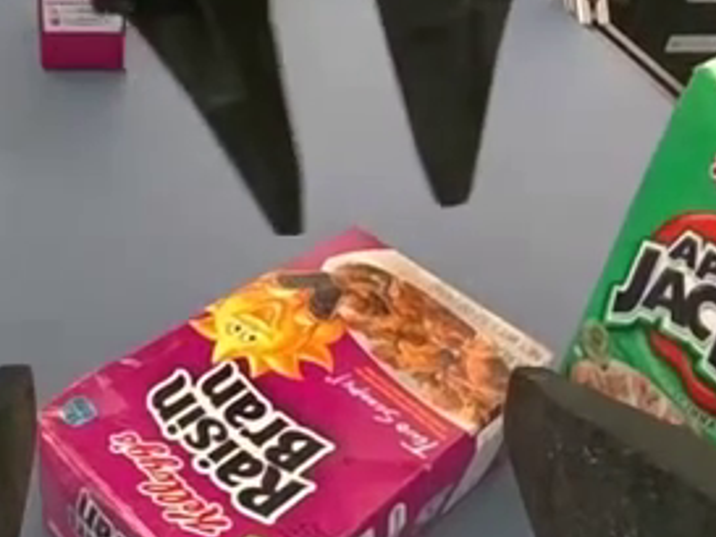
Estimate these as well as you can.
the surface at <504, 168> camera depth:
0.398 metres
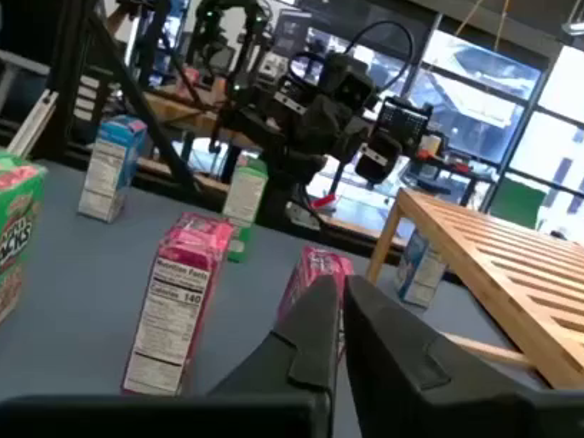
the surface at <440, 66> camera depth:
4.326 metres
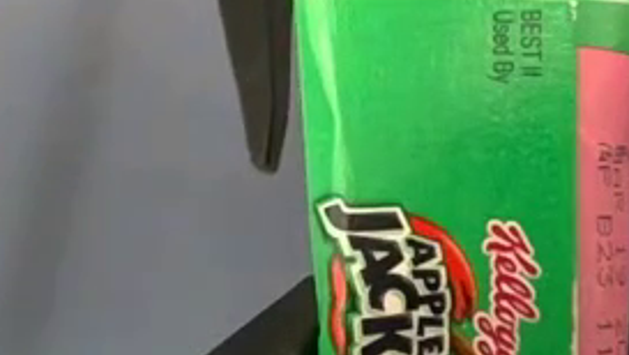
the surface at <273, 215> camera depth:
0.404 metres
